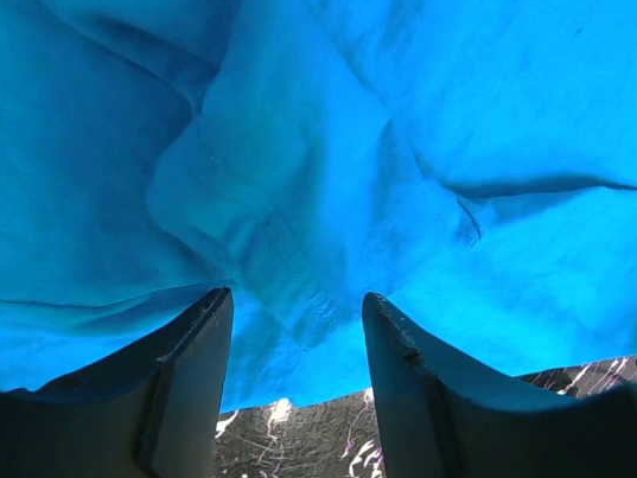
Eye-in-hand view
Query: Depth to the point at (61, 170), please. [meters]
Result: approx. 0.113 m
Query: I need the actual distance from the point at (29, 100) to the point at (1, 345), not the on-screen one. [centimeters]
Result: approx. 7.3 cm
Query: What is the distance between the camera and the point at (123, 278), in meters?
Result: approx. 0.132 m
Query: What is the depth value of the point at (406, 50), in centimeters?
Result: approx. 14.5 cm
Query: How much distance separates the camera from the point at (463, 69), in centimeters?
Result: approx. 15.8 cm
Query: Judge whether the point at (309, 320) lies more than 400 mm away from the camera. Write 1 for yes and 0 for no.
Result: 0
